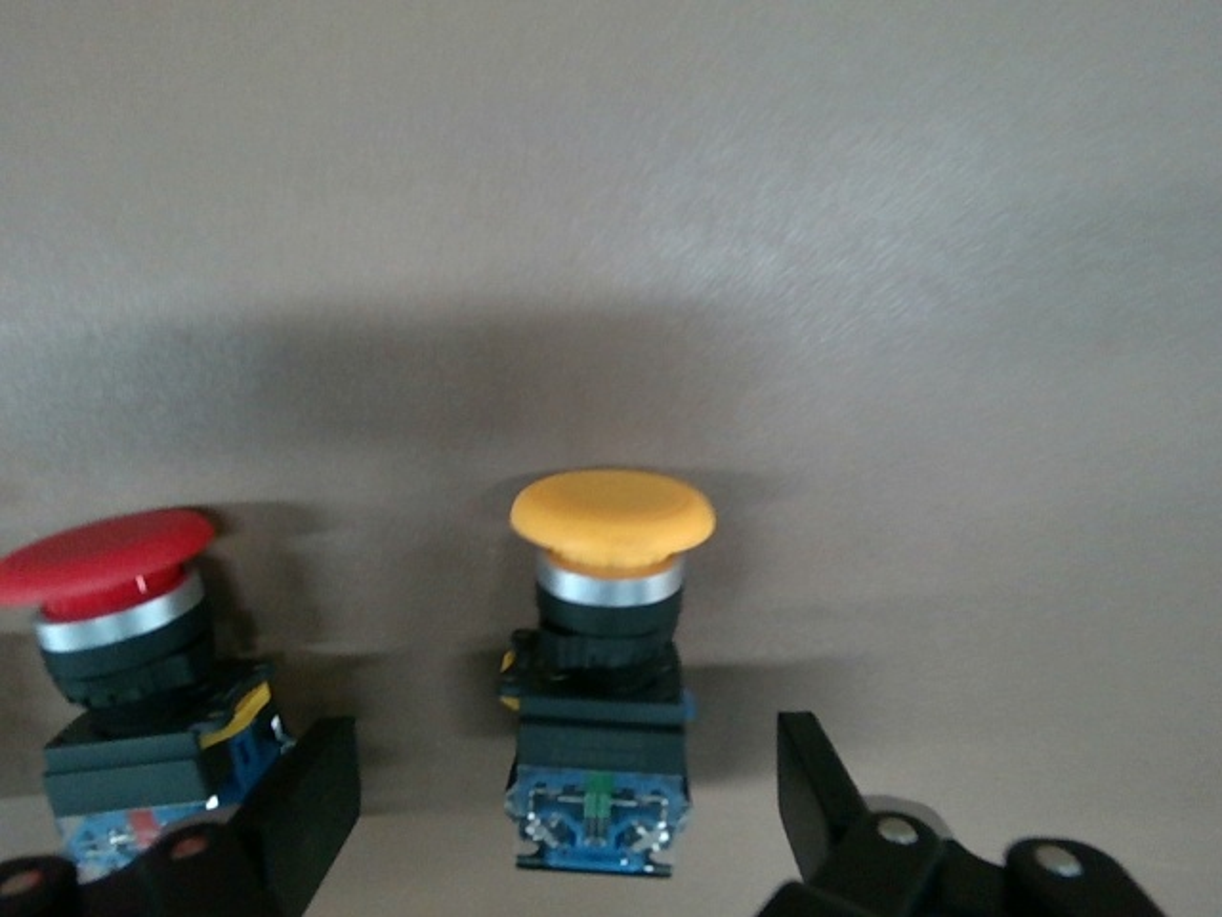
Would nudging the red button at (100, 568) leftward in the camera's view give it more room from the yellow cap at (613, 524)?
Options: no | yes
yes

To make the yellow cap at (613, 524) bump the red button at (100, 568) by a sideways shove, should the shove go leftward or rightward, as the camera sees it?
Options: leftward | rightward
leftward

